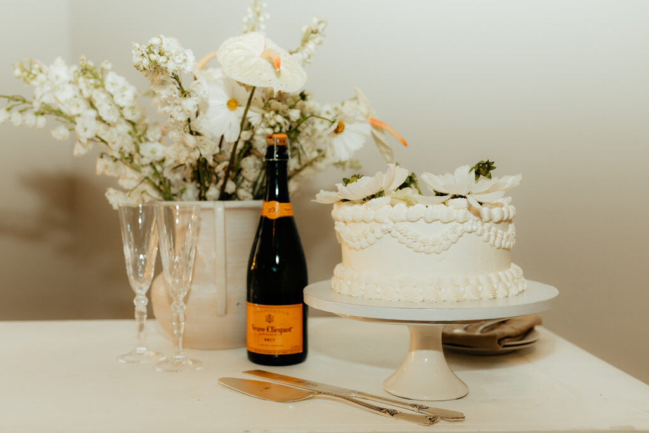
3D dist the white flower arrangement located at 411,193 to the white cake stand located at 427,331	17.4 cm
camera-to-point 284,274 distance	117.9 cm
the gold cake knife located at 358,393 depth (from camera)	101.6 cm
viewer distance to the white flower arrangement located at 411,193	107.5 cm
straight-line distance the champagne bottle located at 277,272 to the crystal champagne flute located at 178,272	13.5 cm
